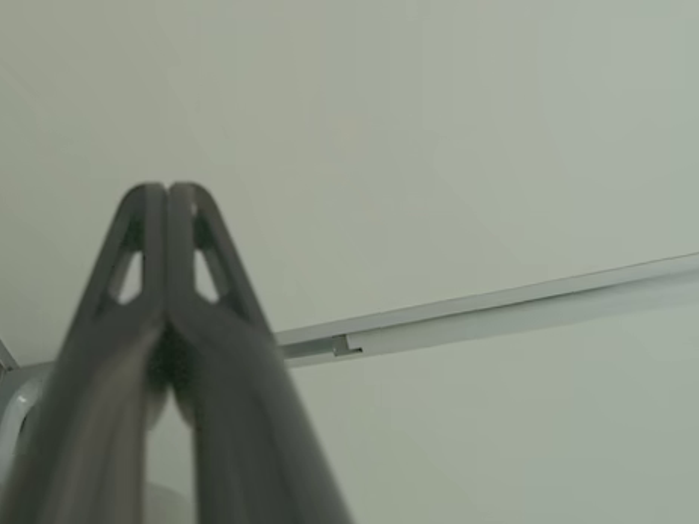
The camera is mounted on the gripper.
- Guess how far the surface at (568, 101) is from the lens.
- Approximately 73.9 cm
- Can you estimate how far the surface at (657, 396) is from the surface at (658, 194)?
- Approximately 33.9 cm
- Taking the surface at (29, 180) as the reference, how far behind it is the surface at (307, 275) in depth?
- Approximately 14.1 cm
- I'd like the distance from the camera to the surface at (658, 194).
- Approximately 83.5 cm
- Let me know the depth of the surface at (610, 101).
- Approximately 74.6 cm
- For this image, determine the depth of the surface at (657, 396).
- Approximately 106.7 cm
